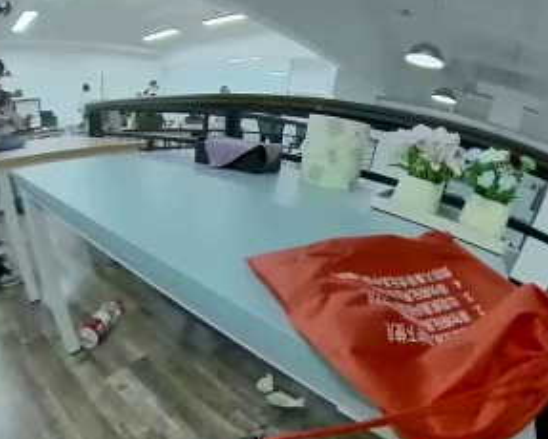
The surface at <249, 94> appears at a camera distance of 124.3 cm.
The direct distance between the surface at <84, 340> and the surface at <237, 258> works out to 106.0 cm.
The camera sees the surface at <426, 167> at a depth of 59.2 cm.
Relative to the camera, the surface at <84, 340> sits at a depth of 95.4 cm.
